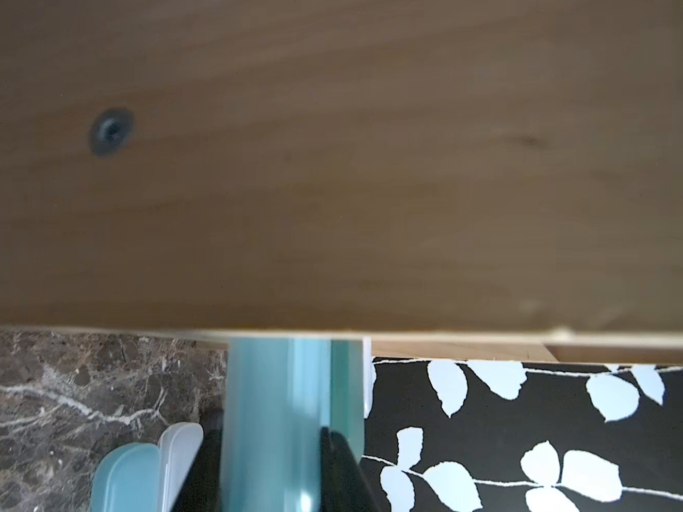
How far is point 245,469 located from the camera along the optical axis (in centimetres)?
6.7

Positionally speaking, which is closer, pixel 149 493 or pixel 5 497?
pixel 5 497

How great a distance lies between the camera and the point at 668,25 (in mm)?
52

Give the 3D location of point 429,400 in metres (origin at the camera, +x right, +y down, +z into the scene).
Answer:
(0.179, 0.291, 0.793)

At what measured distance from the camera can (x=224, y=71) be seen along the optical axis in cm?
6.2

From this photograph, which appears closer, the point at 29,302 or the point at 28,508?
the point at 29,302

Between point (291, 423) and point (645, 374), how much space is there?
90.8 centimetres

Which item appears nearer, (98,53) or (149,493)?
(98,53)

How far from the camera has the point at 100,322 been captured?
5.3cm

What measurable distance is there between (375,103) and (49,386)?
1.048ft

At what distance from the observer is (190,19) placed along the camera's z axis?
2.64 inches

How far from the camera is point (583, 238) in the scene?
0.047 meters

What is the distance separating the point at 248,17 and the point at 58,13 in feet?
0.185

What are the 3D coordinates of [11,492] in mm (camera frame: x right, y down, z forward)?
(-230, 155, 207)

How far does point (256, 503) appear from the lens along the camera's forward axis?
6.6 centimetres

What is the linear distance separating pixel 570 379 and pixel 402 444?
35.0 centimetres

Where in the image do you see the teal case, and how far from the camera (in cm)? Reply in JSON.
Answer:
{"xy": [271, 459], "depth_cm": 6.8}

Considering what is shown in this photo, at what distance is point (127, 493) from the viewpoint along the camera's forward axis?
0.301 meters
